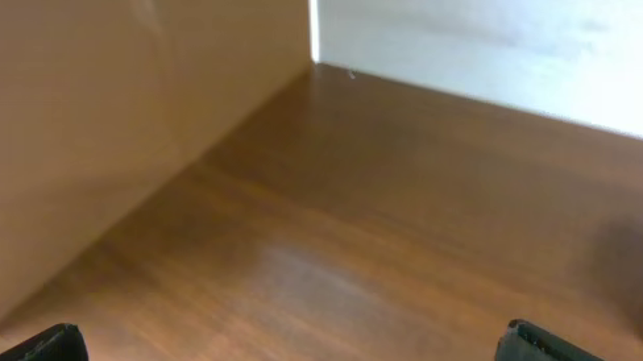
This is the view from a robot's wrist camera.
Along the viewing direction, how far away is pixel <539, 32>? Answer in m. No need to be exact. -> 0.75 meters.
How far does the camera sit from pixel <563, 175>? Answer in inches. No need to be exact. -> 27 inches.
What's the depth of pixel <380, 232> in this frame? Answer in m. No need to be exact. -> 0.61 meters.
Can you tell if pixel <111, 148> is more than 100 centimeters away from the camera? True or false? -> False.
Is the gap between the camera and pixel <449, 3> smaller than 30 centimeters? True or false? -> False.
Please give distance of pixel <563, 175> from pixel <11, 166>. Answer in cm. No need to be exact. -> 77 centimeters.
